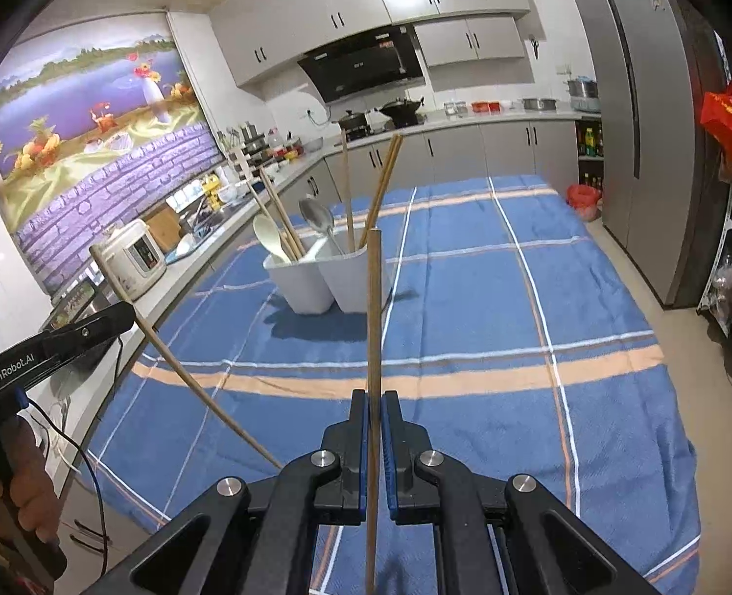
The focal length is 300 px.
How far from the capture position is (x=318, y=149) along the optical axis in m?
2.376

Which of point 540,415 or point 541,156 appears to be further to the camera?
point 541,156

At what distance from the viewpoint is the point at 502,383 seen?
0.821 feet

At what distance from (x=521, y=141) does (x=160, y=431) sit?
2427 mm

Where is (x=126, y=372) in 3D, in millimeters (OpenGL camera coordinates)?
(-722, -207, -670)

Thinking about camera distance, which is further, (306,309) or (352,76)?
(352,76)

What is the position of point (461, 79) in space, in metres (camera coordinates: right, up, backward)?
(0.794, 1.881, -1.970)

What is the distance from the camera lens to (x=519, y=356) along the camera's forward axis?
0.265 metres

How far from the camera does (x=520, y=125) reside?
1.694m

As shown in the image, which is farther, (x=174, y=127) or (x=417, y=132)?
(x=417, y=132)

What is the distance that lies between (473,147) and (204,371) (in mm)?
2181

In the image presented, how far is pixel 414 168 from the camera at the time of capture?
2.107m

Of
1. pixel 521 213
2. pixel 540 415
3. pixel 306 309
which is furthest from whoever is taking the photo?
pixel 521 213

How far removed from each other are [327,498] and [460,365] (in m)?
0.245

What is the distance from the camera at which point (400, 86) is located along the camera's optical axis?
2.135 metres

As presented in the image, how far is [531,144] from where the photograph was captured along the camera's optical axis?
5.770ft

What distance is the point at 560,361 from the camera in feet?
0.795

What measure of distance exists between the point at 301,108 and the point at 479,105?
1.592 metres

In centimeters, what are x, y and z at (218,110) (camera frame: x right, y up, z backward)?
(-113.1, 146.6, -178.5)

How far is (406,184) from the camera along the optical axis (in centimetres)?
220.6

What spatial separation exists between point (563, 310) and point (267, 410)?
0.355 m

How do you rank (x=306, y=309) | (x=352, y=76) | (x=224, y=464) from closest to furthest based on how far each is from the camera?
(x=224, y=464)
(x=306, y=309)
(x=352, y=76)

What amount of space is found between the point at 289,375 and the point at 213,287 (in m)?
0.408
